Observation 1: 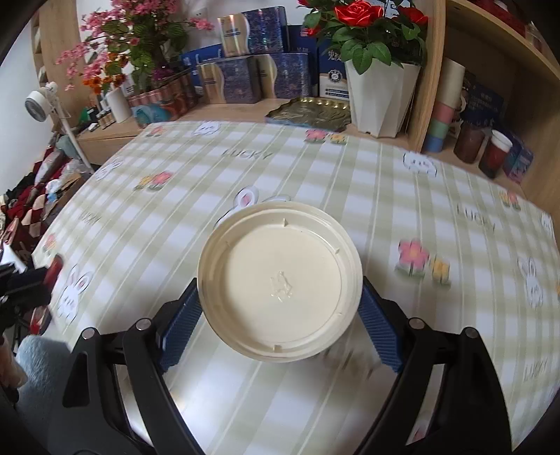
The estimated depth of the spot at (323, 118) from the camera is 505mm.
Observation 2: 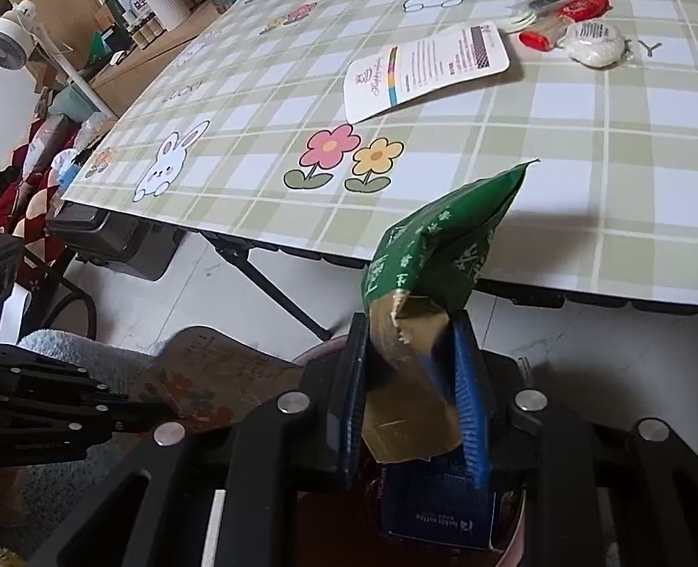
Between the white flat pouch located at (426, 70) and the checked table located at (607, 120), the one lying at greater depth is the white flat pouch.
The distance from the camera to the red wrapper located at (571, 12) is 199mm.
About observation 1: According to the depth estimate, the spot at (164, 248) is 246mm from the camera.
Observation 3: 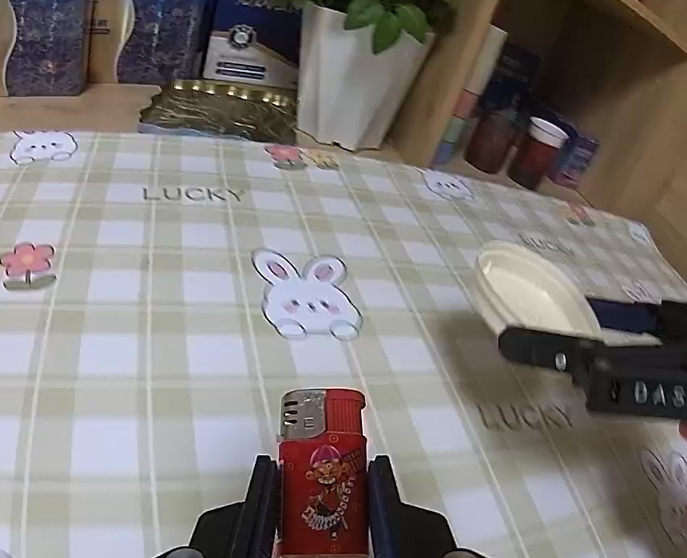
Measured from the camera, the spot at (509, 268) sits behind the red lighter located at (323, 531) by 189mm.
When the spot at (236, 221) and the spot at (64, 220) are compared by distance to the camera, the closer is the spot at (64, 220).
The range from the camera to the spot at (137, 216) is 372mm.
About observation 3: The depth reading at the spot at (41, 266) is 299mm.
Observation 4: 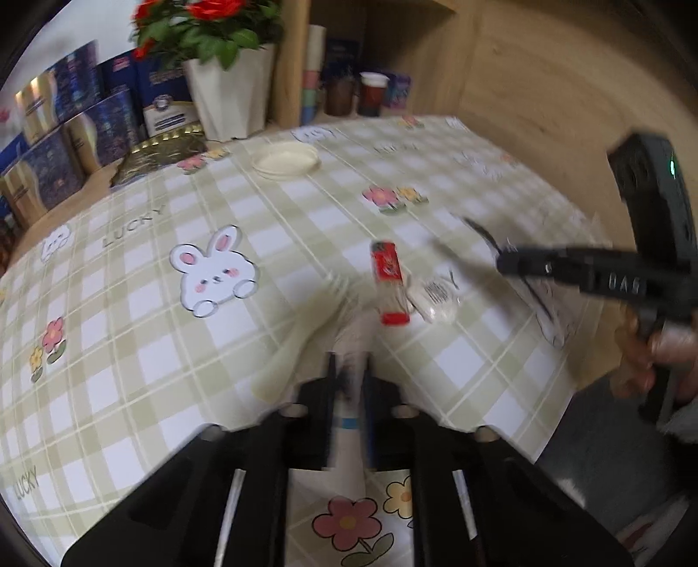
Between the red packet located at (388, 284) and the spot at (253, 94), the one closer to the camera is the red packet located at (388, 284).
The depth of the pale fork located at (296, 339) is 188mm.
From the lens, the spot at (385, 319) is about 199mm away.
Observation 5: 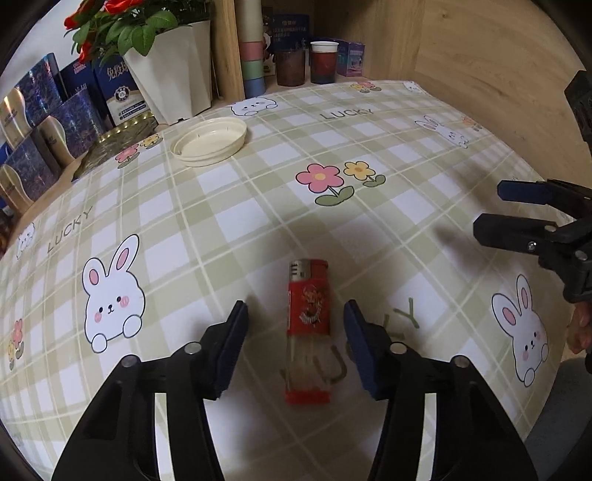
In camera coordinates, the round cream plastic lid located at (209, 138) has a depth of 244mm.
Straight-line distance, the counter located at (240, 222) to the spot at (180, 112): 335mm.
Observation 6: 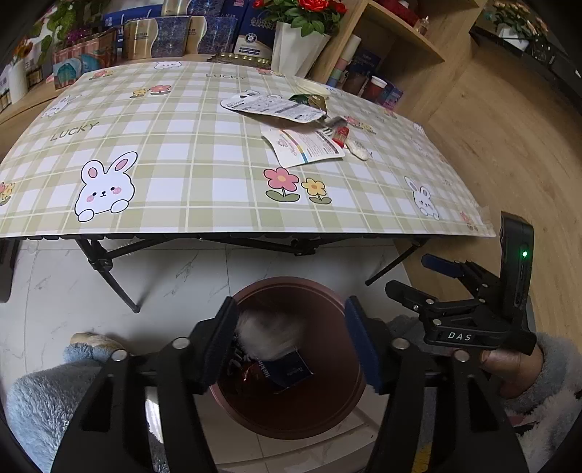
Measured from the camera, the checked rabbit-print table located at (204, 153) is 231mm away.
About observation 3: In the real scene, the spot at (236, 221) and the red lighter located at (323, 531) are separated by 327mm, point to point.
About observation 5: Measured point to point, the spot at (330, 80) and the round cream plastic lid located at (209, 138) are 390mm apart.
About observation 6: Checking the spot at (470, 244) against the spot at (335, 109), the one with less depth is the spot at (335, 109).
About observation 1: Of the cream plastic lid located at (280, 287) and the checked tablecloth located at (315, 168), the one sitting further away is the checked tablecloth.
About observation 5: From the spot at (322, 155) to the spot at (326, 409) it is 215mm.
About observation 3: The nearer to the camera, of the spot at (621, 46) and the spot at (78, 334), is the spot at (78, 334).
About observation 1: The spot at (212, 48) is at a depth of 590mm.
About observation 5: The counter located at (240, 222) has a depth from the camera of 168mm.
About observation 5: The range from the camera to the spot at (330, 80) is 444mm.
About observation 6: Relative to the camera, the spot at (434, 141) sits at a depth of 743mm.
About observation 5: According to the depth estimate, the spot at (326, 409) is 97mm from the camera.
